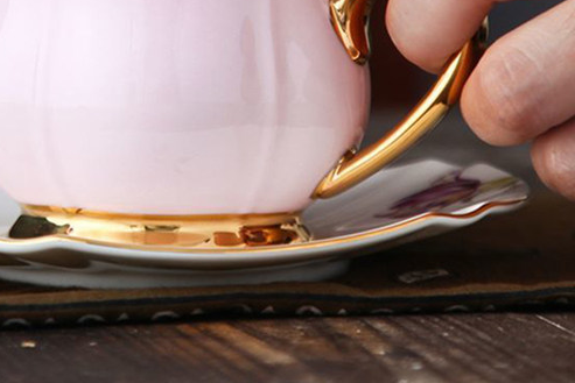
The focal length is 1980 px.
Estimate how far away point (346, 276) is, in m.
0.415
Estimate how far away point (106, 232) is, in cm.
41.1
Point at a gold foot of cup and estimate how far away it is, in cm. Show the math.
Location: (161, 228)
Edges: (14, 224), (308, 233)
Apparent size = sqrt((308 - 14)^2 + (233 - 224)^2) = 294 px
Actual size ≈ 6.1 cm
Depth = focal length * actual size / apparent size = 1980 * 6.1 / 294 = 41.1 cm
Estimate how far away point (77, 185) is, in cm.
40.8
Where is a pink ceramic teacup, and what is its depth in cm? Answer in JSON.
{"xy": [176, 80], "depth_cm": 39.9}
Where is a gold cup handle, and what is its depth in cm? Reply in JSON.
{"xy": [357, 49], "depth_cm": 42.3}
